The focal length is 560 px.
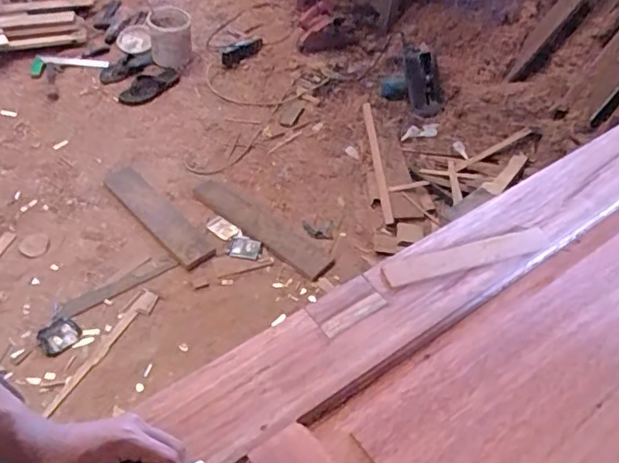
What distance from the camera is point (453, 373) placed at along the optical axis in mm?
609

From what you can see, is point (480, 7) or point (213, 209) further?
point (480, 7)

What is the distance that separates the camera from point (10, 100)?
93.73 inches

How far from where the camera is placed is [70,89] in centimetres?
241.6

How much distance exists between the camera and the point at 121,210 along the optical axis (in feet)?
6.31

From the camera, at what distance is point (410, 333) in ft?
2.08

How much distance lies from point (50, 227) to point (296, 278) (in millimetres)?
847

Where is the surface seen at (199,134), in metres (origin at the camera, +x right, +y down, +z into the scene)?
(-0.442, -0.390, 2.244)

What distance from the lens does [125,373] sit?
4.955ft

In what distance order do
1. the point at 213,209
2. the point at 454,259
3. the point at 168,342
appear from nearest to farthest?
the point at 454,259
the point at 168,342
the point at 213,209

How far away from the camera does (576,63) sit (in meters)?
2.08

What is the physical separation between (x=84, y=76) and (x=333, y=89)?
111.6 centimetres

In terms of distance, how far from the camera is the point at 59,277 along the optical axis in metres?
1.74

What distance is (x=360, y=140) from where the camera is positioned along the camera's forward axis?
2.25 metres

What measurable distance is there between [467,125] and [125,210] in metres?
1.36

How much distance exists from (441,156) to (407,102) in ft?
1.03

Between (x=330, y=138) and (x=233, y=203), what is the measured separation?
533 mm

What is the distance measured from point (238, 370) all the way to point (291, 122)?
190.5 cm

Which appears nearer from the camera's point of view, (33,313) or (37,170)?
(33,313)

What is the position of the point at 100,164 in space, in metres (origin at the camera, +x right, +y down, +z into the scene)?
(-0.795, -0.254, 2.117)

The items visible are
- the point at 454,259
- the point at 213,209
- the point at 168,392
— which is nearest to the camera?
the point at 168,392

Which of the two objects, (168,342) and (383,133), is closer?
(168,342)

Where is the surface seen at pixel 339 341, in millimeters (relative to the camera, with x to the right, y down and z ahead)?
(33, 122, 614)
